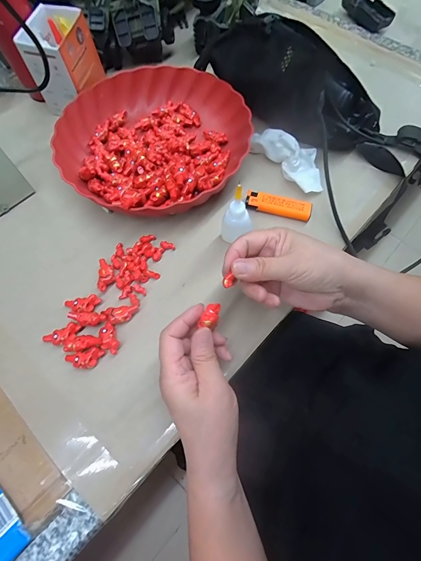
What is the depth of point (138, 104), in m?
0.365
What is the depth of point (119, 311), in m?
0.305
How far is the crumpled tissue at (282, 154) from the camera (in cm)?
38.6
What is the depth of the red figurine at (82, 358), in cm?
29.0
